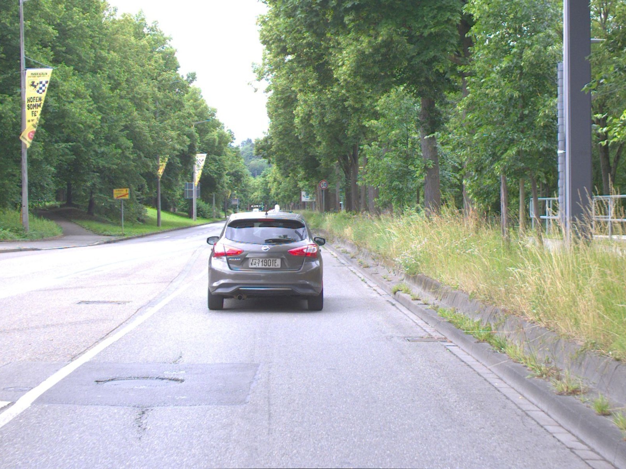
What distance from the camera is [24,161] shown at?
63.1 metres

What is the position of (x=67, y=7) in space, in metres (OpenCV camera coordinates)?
(-12.24, -11.25, 66.63)

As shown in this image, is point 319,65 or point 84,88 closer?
point 319,65

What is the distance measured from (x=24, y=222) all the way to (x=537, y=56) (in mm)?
40307

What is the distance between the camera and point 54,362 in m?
13.3

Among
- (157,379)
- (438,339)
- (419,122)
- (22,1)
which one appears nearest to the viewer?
(157,379)

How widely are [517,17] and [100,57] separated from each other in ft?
178

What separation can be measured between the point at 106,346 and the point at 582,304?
5.60m

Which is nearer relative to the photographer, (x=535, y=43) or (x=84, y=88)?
(x=535, y=43)

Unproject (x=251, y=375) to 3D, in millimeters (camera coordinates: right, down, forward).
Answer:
(-573, 1297, 12457)

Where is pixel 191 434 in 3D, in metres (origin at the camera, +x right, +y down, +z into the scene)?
(-0.84, 1.36, 9.19)

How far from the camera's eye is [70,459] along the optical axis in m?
8.21

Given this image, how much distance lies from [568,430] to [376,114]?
44598 mm

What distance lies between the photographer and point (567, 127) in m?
25.1

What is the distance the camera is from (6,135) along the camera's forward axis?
63.3 meters

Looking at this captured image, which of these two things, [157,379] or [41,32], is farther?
[41,32]

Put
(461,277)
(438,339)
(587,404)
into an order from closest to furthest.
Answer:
(587,404), (438,339), (461,277)

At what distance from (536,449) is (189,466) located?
7.50ft

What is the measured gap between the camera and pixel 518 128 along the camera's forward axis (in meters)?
25.4

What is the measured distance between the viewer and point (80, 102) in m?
65.4

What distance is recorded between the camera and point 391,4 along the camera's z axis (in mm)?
29771

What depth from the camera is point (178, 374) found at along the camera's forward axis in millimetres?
12437

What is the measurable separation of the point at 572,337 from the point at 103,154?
218 ft
